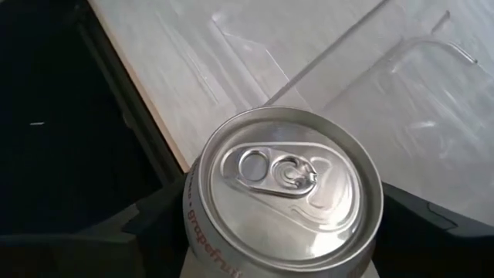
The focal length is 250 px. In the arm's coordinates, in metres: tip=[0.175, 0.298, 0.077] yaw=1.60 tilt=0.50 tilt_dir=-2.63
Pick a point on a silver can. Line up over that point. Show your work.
Silver can: pixel (283, 191)
Where the gripper would land: (275, 183)
Gap right in the picture ~ 0.008 m
Gap up in the picture ~ 0.001 m
Picture right, in the arm's axes = (cos(yaw), sin(yaw)) = (cos(1.60), sin(1.60)) = (-0.029, 1.000)
Picture up, in the arm's axes = (-sin(yaw), cos(yaw)) = (-1.000, -0.029)
Move = gap right * picture right + gap up * picture up = 0.008 * (-0.029, 1.000) + 0.001 * (-1.000, -0.029) = (-0.001, 0.008) m
New position = tip + move = (0.175, 0.298) + (-0.001, 0.008) = (0.174, 0.306) m
Length of the move = sqrt((-0.001)**2 + 0.008**2) = 0.008 m
Lined up before moving (within 0.02 m)? 0.008 < 0.02, so yes
